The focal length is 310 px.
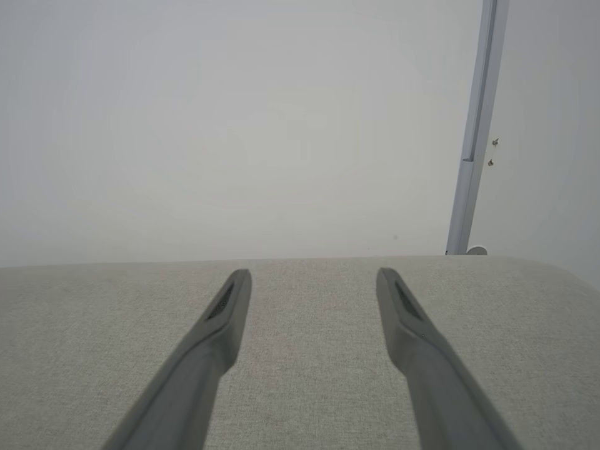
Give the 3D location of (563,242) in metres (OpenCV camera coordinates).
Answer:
(0.570, 0.038, 0.642)

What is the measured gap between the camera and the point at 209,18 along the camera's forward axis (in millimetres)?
477

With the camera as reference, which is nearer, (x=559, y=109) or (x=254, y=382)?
(x=254, y=382)

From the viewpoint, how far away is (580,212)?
2.011ft

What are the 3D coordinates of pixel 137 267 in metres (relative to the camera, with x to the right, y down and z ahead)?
(-0.245, 0.065, 0.464)

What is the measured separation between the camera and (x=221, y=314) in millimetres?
91

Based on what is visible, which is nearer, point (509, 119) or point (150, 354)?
point (150, 354)

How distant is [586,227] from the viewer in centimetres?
62.6

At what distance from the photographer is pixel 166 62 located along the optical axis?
0.501 metres

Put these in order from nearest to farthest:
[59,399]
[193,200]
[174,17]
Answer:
[59,399] < [174,17] < [193,200]

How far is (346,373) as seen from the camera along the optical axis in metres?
0.266

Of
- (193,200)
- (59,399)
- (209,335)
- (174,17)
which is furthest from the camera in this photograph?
(193,200)

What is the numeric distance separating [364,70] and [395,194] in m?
0.224

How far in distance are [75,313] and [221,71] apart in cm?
40.9

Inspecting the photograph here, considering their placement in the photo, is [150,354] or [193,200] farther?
[193,200]

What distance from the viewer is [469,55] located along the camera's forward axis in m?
0.490

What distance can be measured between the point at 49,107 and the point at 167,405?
0.666 metres

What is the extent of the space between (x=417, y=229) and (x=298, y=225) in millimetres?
236

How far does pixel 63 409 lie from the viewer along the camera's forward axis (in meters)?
0.248

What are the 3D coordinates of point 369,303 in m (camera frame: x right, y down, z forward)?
(0.078, 0.089, 0.346)

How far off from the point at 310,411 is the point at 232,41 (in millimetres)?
519

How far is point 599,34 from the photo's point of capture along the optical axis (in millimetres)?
481

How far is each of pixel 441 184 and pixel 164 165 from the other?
0.515 m
